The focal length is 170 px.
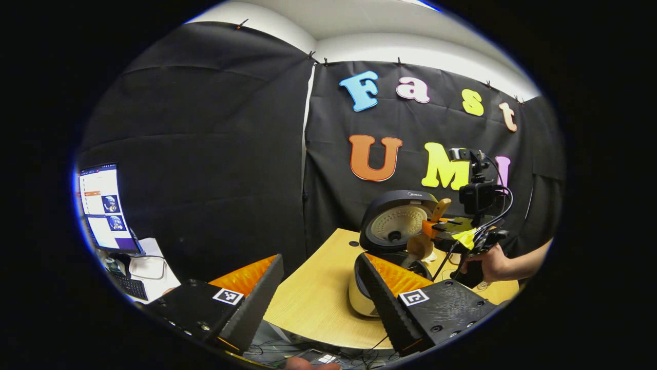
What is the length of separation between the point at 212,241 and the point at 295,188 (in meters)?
0.608

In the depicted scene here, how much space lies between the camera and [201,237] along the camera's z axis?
1.813 feet

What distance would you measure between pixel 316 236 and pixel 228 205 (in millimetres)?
656

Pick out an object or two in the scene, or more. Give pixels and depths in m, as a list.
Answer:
- pale wooden tabletop [313,303]: 0.363 m

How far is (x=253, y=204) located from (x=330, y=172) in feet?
1.624

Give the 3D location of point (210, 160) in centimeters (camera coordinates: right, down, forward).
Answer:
(-50.2, -12.9, 56.1)

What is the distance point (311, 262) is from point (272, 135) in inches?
28.38

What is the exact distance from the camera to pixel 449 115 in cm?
70.6

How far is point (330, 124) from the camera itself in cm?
96.7

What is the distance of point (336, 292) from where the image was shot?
419 millimetres

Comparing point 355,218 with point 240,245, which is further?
point 355,218

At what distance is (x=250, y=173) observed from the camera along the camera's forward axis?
74.3cm

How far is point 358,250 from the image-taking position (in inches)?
27.58

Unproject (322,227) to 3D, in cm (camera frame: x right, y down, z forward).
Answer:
(-3.7, 31.5, 108.2)

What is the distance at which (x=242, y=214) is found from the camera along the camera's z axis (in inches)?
28.89

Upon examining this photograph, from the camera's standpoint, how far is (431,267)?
507 millimetres

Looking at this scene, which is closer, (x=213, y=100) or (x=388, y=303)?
(x=388, y=303)

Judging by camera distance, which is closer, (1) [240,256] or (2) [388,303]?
(2) [388,303]
